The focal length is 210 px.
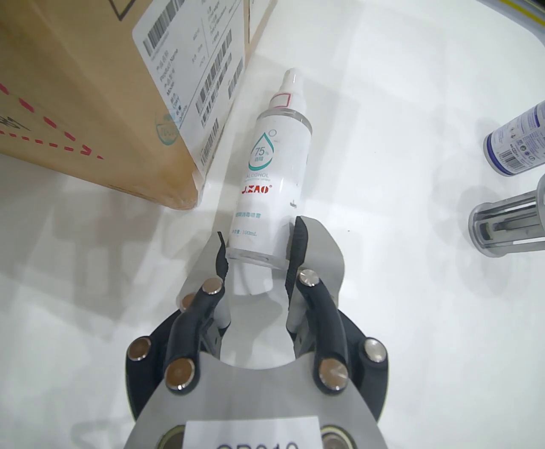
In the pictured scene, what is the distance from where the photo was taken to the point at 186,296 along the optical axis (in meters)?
0.084

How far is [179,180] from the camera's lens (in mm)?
111

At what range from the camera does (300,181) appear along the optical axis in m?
0.130

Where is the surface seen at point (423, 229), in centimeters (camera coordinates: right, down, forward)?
(12.7, 0.9, 16.1)

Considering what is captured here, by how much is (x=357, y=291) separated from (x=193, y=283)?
0.117 m

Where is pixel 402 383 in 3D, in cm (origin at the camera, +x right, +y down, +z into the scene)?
(9.6, 11.6, 13.7)

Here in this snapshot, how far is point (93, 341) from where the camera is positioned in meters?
0.133

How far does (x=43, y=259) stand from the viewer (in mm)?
141

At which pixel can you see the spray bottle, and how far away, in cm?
(273,179), 11.4 cm

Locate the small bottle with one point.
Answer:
(518, 142)

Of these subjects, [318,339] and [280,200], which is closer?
[318,339]

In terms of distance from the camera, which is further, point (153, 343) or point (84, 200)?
point (84, 200)

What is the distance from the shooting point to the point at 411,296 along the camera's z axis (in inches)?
5.92

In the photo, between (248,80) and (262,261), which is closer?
(262,261)

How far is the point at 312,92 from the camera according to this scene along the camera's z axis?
0.180 metres

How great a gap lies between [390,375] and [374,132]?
18.9cm

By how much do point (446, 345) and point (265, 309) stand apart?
139 mm

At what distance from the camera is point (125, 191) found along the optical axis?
146 millimetres

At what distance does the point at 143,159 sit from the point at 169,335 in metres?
0.067
